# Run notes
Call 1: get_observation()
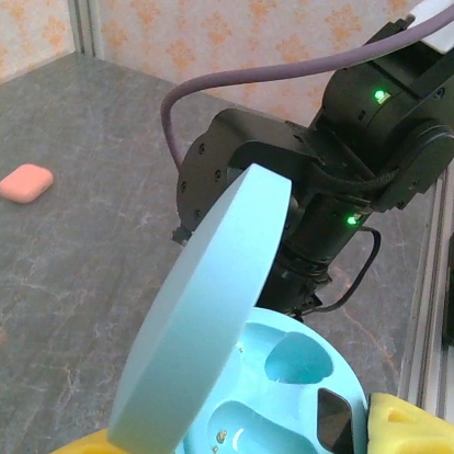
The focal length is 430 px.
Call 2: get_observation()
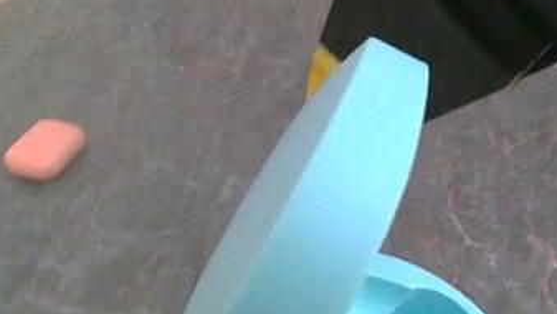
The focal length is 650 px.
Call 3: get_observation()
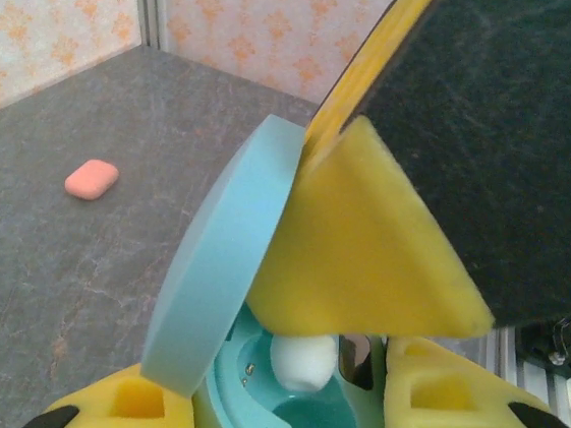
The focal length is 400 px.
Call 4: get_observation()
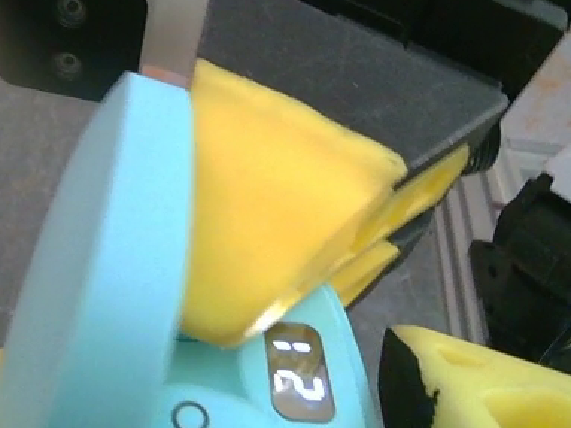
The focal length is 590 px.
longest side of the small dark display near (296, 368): 14 mm
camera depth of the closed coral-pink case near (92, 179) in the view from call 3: 475 mm
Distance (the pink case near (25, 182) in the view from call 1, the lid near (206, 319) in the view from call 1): 534 mm
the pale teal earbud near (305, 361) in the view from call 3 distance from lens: 70 mm
